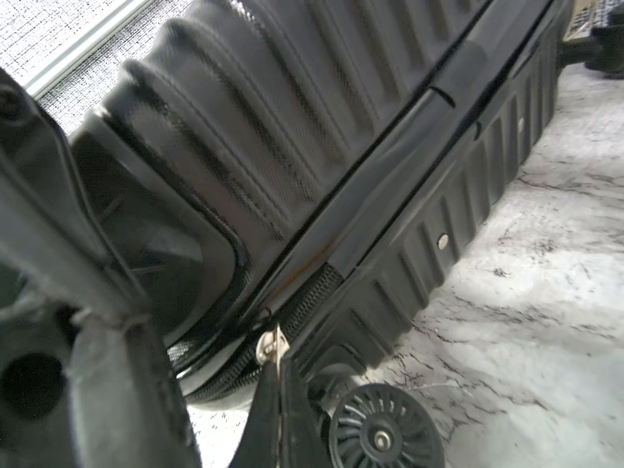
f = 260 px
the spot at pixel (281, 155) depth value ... 3.9 inches
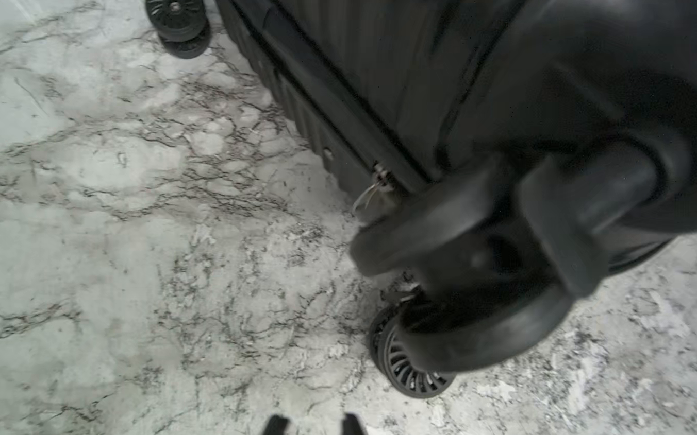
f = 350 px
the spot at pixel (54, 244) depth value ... 10.5 inches
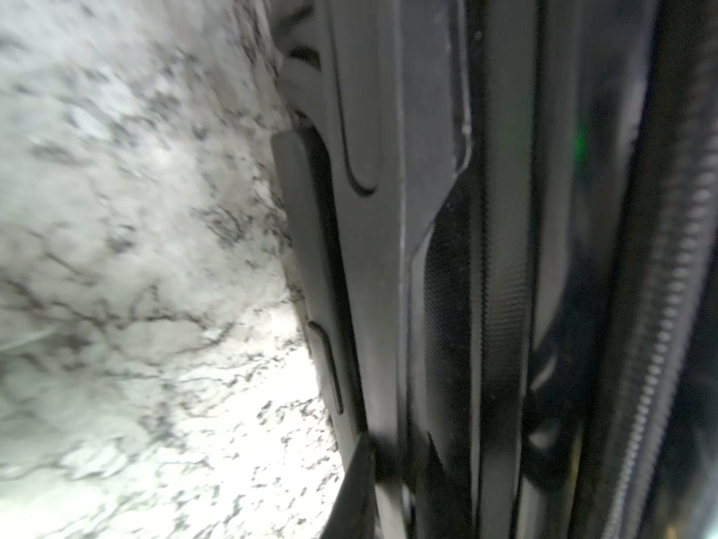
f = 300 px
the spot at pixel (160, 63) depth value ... 3.6 inches
